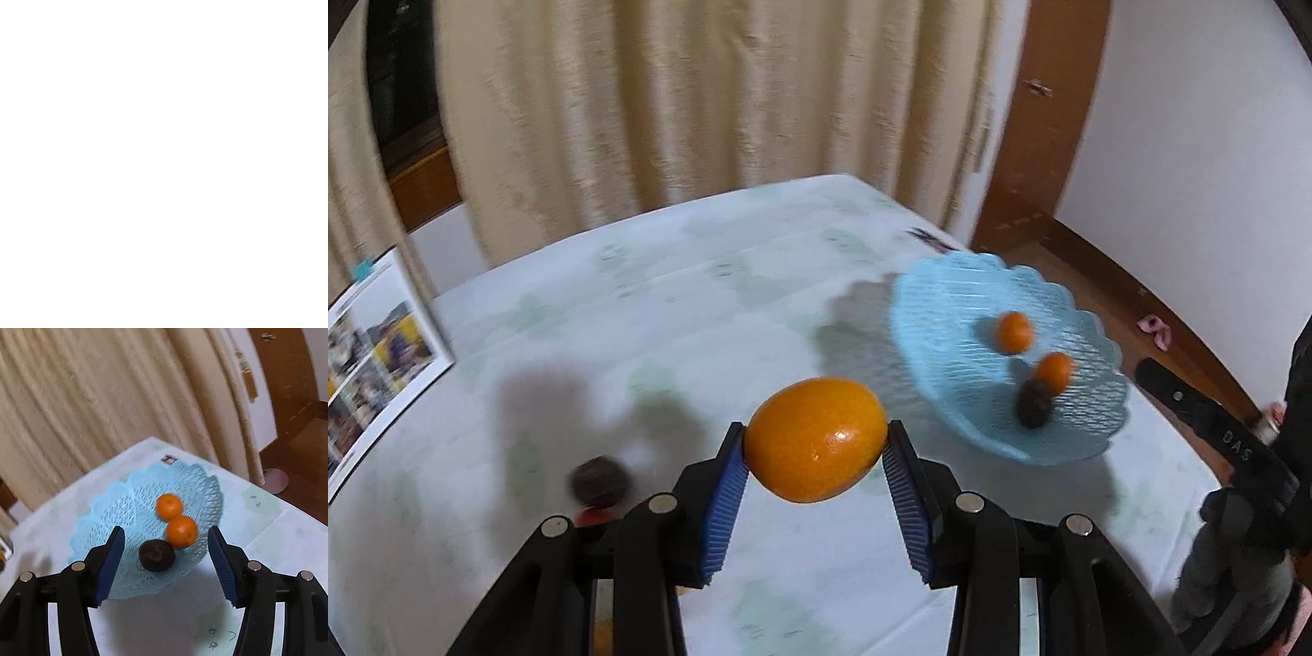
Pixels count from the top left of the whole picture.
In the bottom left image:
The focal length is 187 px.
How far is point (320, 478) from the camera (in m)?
1.07
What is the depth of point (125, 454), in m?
0.58
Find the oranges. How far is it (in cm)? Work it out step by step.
Location: (181, 531)
Opposite edges: (177, 516), (185, 548)
Size in the image = √((185 - 177)² + (548 - 516)²) = 33 px
Real size ≈ 4.0 cm
Distance from the camera = focal length × real size / size in the image = 187 × 4.0 / 33 = 22.7 cm
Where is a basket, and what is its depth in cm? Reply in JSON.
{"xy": [112, 503], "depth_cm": 31.5}
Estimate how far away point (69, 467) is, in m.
0.79
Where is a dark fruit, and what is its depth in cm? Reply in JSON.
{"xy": [157, 554], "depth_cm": 20.4}
